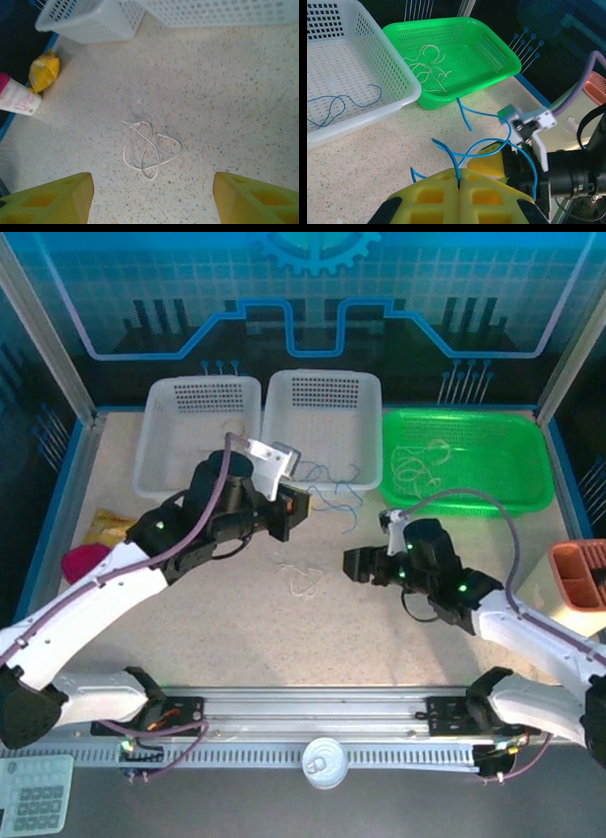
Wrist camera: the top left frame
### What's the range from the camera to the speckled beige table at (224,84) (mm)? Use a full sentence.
Along the camera's viewing axis, the speckled beige table at (224,84) is 236 mm out.

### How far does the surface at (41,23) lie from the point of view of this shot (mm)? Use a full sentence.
The surface at (41,23) is at a depth of 413 mm.

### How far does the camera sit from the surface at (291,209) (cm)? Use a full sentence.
Along the camera's viewing axis, the surface at (291,209) is 5.9 cm out.

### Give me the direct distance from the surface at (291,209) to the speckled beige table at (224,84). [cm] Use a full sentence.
The speckled beige table at (224,84) lies at a distance from the surface at (291,209) of about 19.7 cm.

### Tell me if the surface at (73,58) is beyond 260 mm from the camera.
yes

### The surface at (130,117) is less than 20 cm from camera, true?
no

